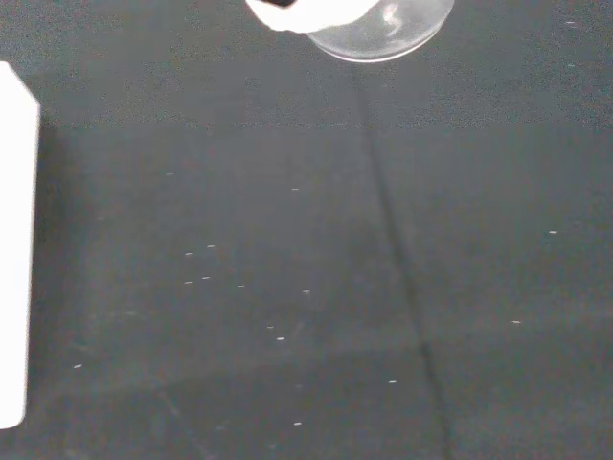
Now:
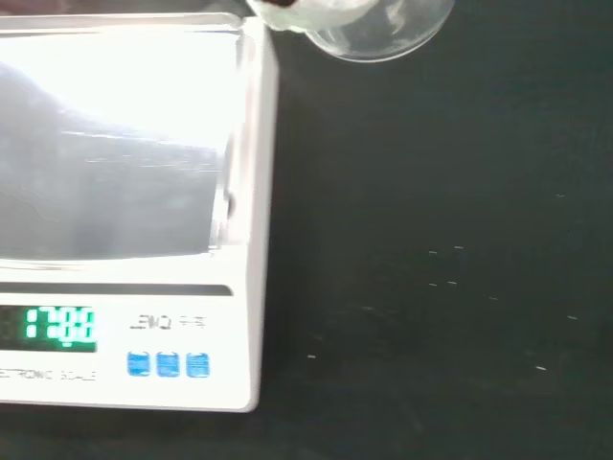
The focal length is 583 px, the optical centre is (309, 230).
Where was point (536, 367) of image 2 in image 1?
[276, 339]
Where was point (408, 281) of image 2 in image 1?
[162, 283]
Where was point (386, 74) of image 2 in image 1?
[138, 101]
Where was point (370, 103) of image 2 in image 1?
[124, 128]
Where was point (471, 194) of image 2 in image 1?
[216, 198]
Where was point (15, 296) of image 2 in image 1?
out of view
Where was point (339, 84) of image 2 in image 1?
[95, 115]
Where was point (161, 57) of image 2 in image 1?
out of view
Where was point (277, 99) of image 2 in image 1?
[35, 135]
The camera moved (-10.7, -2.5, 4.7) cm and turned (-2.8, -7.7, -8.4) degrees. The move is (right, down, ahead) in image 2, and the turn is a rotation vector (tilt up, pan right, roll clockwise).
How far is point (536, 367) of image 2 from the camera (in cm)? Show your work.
In image 1: (276, 339)
Lens distortion: small
With the camera's turn undone = (276, 339) rotated by (2.8, 7.7, 8.4) degrees = (341, 310)
Disparity in x = 341 - 536 = -195 px
Pixels from centre = 341 - 309 = 32 px
Depth = (focal length * move right - pixels from centre * move ahead) / disparity = (583 * (-10.7) - 32 * 4.7) / (-195) = (-6238.1 - 150.4) / (-195) = -6388.5 / (-195) = 32.8 cm
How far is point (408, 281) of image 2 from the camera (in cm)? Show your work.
In image 1: (162, 283)
Lens distortion: small
With the camera's turn undone = (162, 283) rotated by (2.8, 7.7, 8.4) degrees = (239, 238)
Disparity in x = 239 - 408 = -169 px
Pixels from centre = 239 - 309 = -70 px
Depth = (focal length * move right - pixels from centre * move ahead) / disparity = (583 * (-10.7) - (-70) * 4.7) / (-169) = (-6238.1 - (-329)) / (-169) = -5909.1 / (-169) = 35.0 cm
